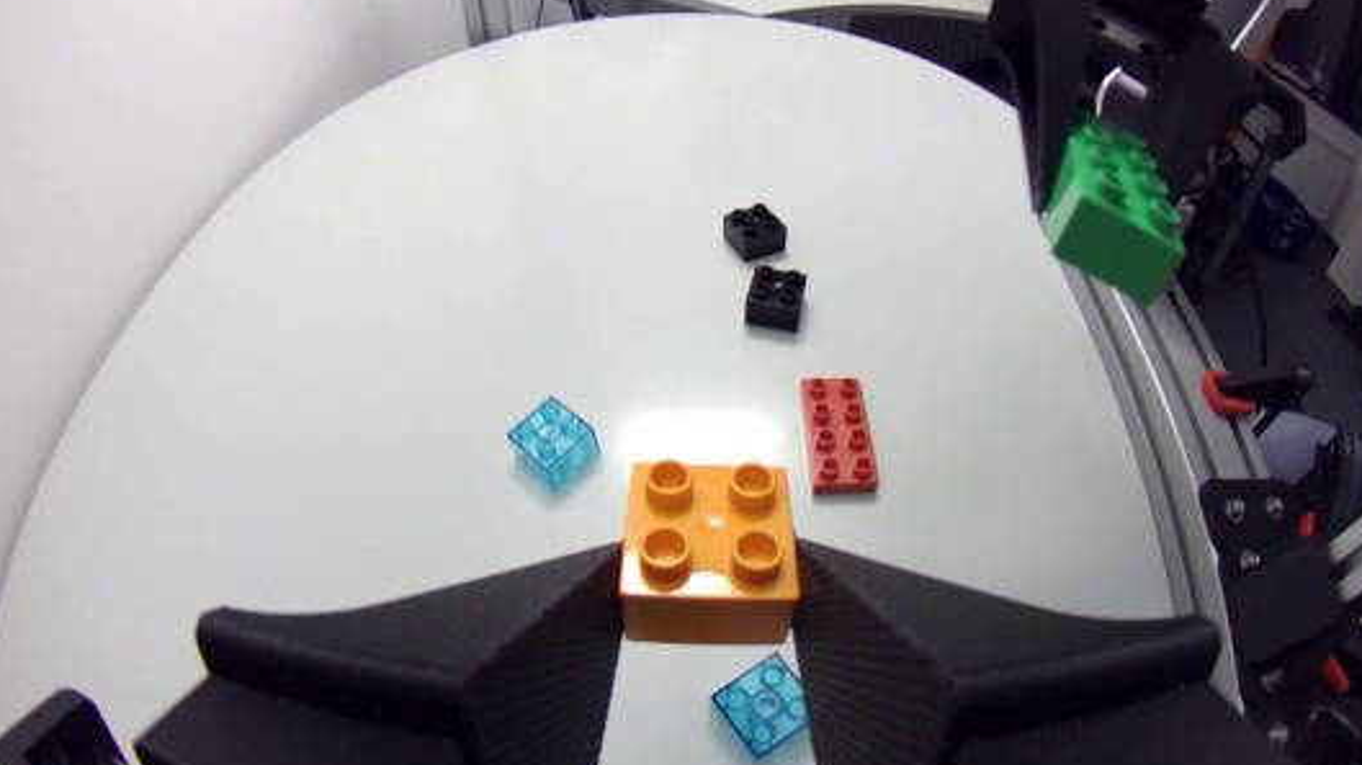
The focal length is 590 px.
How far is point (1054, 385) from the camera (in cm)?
30.6
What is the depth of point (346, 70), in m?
0.696
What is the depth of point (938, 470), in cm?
27.6
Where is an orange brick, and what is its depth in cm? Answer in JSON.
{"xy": [711, 547], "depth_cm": 10.5}
